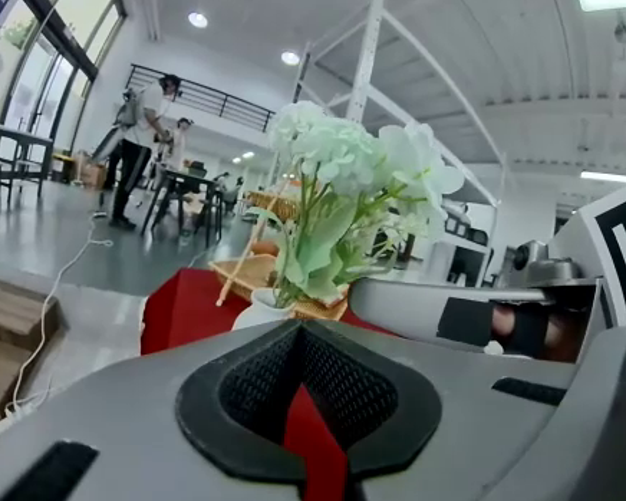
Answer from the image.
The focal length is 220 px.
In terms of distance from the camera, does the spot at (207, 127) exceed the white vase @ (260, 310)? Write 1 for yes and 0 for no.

1

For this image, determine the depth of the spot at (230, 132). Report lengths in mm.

4683 mm

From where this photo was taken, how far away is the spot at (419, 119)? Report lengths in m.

1.362 m

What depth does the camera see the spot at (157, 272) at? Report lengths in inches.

50.6 in

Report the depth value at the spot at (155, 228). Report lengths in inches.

80.6 in

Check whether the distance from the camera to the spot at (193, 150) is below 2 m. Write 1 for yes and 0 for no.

0

